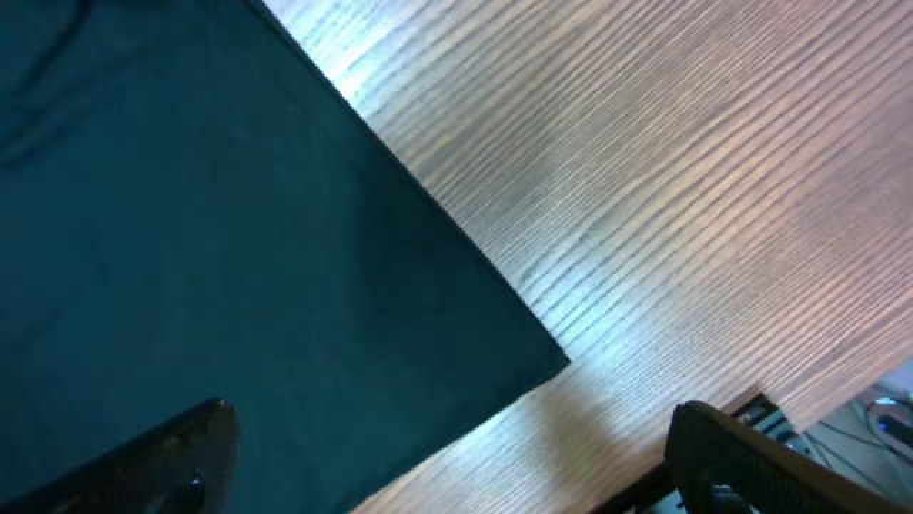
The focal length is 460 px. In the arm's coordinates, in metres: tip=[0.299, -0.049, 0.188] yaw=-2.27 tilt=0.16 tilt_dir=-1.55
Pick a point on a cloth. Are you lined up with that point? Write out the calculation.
Cloth: at (238, 266)
Spot straight below the gripper: (415, 209)
Error right in the image: about -0.109 m
Error up in the image: about -0.033 m
Image right, in the arm's axes = (cos(yaw), sin(yaw)) = (cos(-2.27), sin(-2.27)) = (-0.644, -0.765)
Image up, in the arm's axes = (-sin(yaw), cos(yaw)) = (0.765, -0.644)
Move = error right * image right + error up * image up = -0.109 * (-0.644, -0.765) + (-0.033) * (0.765, -0.644) = (0.045, 0.105) m
Target = tip + move = (0.299, -0.049) + (0.045, 0.105) = (0.344, 0.056) m
Length of the move = sqrt(0.045^2 + 0.105^2) = 0.114 m
Lined up (within 0.02 m)? 0.114 >= 0.02, so no
